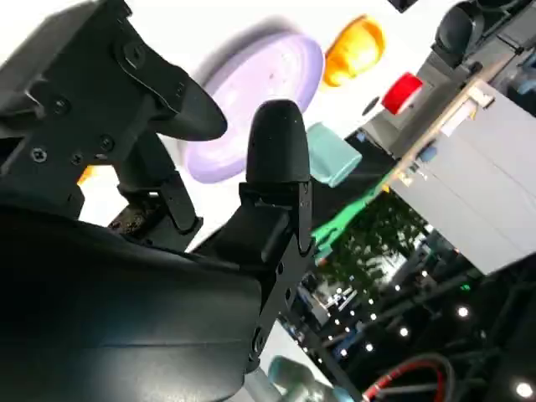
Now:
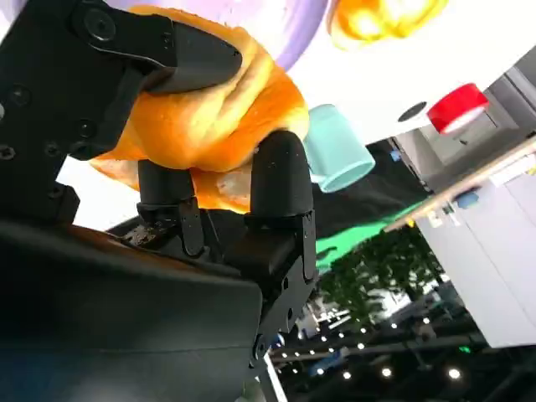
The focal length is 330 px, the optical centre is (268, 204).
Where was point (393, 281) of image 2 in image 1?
[385, 246]
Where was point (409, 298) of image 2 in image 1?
[404, 257]
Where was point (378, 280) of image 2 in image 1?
[370, 249]
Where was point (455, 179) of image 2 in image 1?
[413, 140]
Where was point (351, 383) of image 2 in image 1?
[374, 354]
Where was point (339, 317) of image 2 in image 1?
[345, 297]
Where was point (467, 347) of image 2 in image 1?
[467, 284]
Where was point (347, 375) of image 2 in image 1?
[370, 347]
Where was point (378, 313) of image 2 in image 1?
[380, 279]
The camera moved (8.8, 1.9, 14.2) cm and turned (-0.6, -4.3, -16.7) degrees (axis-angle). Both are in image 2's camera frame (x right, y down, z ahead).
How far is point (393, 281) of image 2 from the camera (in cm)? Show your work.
Match in image 1: (385, 246)
Lens distortion: small
With the camera's turn undone = (385, 246) rotated by (0.6, 4.3, 16.7) degrees = (396, 280)
Shift in x = 396 − 393 = 3 px, too small to triangulate
Estimated depth ≈ 404.2 cm
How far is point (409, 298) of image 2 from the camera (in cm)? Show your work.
Match in image 1: (404, 257)
Lens distortion: small
With the camera's turn undone = (404, 257) rotated by (0.6, 4.3, 16.7) degrees = (412, 297)
Shift in x = 412 − 409 = 3 px, too small to triangulate
Estimated depth ≈ 394.6 cm
